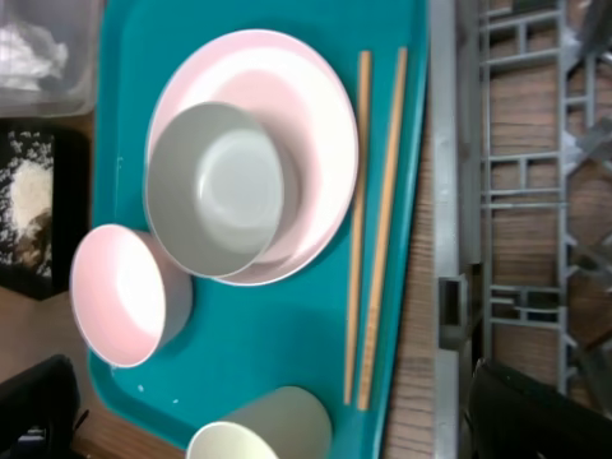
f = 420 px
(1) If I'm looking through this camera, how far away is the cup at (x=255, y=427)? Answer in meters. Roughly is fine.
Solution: 0.24
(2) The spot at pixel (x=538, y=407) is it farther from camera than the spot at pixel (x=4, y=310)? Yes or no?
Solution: No
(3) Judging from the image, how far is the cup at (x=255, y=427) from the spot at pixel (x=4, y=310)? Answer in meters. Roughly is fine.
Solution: 0.45
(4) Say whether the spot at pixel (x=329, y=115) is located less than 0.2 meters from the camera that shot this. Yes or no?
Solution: No
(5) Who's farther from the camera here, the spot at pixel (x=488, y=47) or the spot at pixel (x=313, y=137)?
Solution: spot at pixel (x=313, y=137)
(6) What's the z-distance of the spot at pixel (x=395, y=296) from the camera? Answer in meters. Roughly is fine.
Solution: 0.27
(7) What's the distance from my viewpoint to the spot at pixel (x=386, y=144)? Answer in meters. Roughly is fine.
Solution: 0.27
